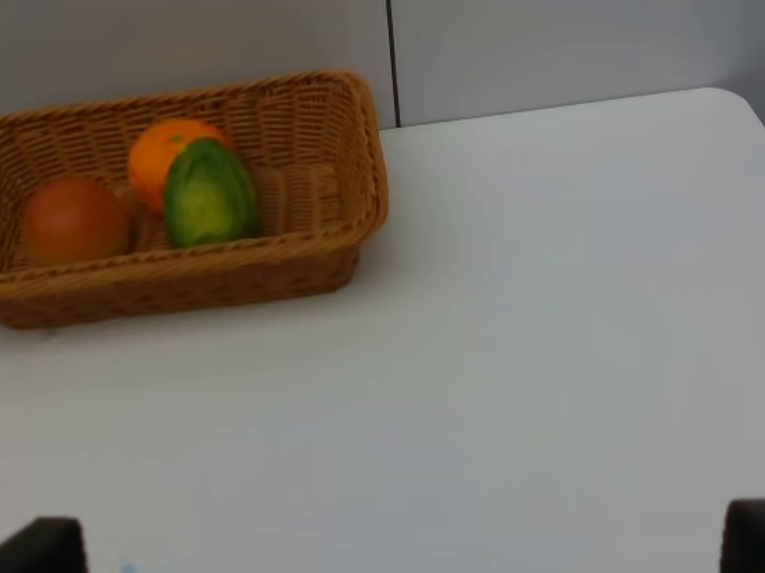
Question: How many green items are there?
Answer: Just one.

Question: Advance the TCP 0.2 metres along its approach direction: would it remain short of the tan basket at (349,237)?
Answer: Yep

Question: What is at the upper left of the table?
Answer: It is a brown basket with fruit-like items in it.

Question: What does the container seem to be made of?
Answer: It seems to be made of woven wicker.

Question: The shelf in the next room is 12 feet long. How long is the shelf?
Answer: 12 feet.

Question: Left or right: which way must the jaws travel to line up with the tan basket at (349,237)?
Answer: left

